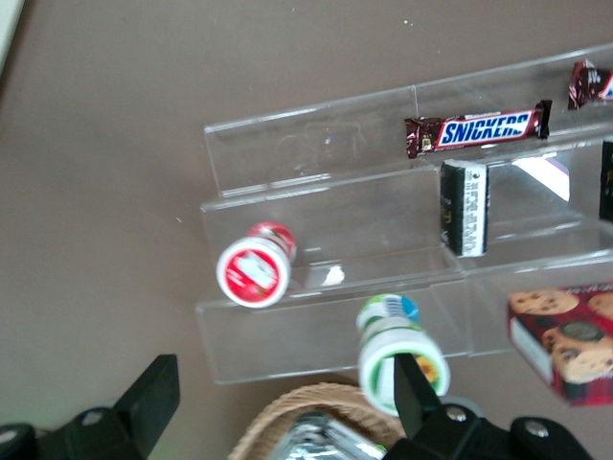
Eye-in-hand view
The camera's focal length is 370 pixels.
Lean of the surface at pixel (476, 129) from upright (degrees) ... 85
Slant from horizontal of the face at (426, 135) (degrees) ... 27
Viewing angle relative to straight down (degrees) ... 14
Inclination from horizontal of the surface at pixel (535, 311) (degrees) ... 87
